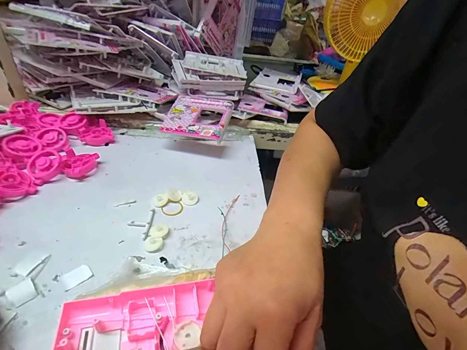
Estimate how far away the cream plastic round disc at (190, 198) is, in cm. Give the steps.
Edges: (181, 198), (198, 198)
Actual size ~ 2.6 cm
Apparent size = 198 - 181 = 17 px
Focal length ~ 270 px
Depth = focal length * actual size / apparent size = 270 * 2.6 / 17 = 41.3 cm
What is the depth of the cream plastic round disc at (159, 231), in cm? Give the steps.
Edges: (149, 230), (169, 230)
Actual size ~ 2.5 cm
Apparent size = 169 - 149 = 20 px
Depth = focal length * actual size / apparent size = 270 * 2.5 / 20 = 33.8 cm
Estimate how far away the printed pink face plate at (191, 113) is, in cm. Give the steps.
Edges: (168, 111), (228, 123)
Actual size ~ 11.7 cm
Apparent size = sqrt((228 - 168)**2 + (123 - 111)**2) = 61 px
Depth = focal length * actual size / apparent size = 270 * 11.7 / 61 = 51.8 cm
